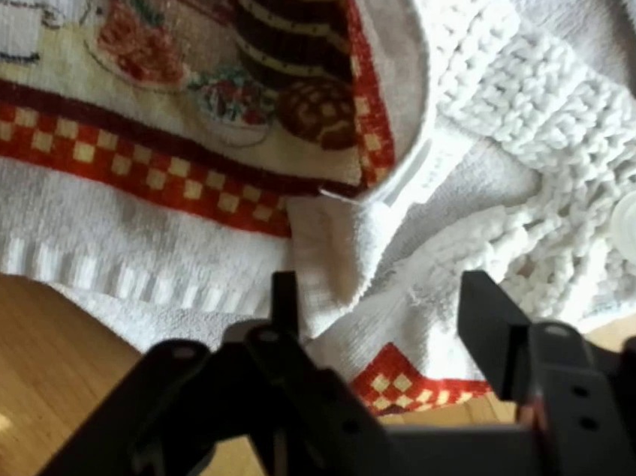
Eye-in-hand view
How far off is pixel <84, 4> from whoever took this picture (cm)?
17.3 cm.

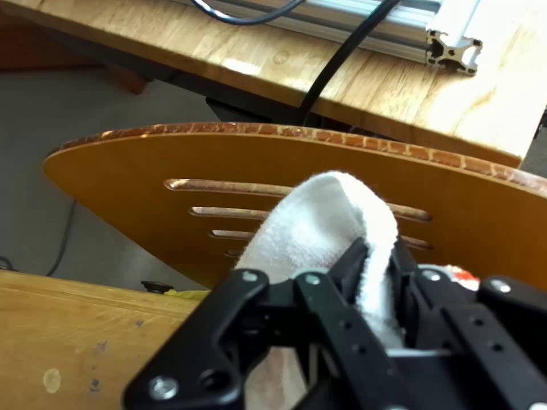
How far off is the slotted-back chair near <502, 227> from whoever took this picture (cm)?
22.9 cm.

